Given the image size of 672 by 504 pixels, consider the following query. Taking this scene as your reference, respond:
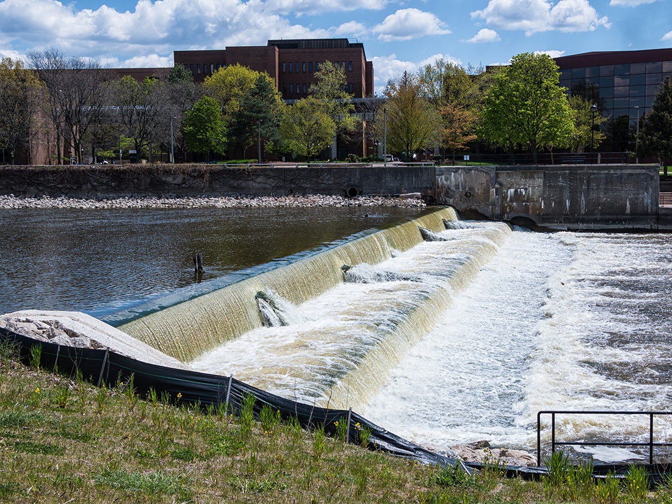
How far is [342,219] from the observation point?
34.7 metres

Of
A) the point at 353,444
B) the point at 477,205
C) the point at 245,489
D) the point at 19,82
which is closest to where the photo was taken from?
the point at 245,489

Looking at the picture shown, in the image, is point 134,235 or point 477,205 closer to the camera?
point 134,235

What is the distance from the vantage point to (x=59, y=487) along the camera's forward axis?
5741mm

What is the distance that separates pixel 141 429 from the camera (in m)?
7.53

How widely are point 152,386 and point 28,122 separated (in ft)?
199

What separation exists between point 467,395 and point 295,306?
577 centimetres

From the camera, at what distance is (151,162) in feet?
228

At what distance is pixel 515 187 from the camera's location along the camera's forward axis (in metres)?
40.7

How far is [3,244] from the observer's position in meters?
26.0

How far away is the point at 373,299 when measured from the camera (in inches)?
699

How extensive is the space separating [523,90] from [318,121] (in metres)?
21.5

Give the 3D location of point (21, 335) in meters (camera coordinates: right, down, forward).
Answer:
(-4.26, 1.14, 9.34)

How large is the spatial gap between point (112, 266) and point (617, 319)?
47.2 ft

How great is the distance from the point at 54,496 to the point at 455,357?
10.3 meters

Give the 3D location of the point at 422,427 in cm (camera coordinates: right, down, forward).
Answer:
(139, 281, 1091)

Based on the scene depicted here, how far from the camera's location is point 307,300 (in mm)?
17867

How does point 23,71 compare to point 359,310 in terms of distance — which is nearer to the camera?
point 359,310

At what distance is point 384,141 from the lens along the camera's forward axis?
51.9 meters

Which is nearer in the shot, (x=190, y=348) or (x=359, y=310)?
(x=190, y=348)

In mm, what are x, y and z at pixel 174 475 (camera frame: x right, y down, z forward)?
(-1519, 2104, 6472)

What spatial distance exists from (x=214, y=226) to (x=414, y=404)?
21707 mm

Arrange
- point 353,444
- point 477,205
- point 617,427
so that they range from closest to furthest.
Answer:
1. point 353,444
2. point 617,427
3. point 477,205
